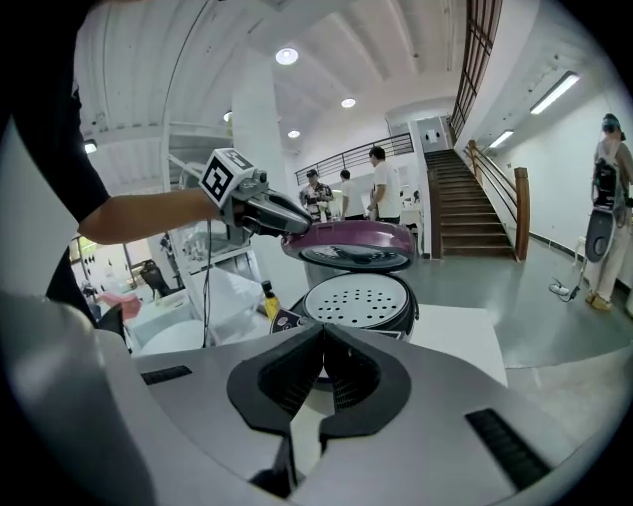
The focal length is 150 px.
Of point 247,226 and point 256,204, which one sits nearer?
point 256,204

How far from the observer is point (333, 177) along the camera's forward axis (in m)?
6.638

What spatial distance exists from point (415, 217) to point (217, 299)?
9.190ft

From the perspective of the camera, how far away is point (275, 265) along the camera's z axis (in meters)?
0.956

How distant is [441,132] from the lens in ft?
12.949

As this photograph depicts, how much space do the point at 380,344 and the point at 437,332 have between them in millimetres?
467

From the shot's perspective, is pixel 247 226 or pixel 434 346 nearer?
pixel 247 226

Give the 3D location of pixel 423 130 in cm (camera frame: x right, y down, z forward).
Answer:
(443.0, -517.4, 439.1)

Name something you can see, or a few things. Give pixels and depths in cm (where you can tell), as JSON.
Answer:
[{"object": "smooth lid", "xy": [353, 238], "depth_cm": 22.2}, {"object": "rice cooker", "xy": [358, 303]}]

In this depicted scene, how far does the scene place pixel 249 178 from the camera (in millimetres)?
233

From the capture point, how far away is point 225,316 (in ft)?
3.044

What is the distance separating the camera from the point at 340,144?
19.486ft

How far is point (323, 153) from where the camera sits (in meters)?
6.479

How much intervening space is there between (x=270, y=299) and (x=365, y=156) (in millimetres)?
6981

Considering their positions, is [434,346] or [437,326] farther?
[437,326]

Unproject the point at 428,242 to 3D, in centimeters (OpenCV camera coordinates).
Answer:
(167.9, -15.6, 193.9)

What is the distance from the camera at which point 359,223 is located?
8.78 inches

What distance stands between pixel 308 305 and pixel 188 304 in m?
1.473
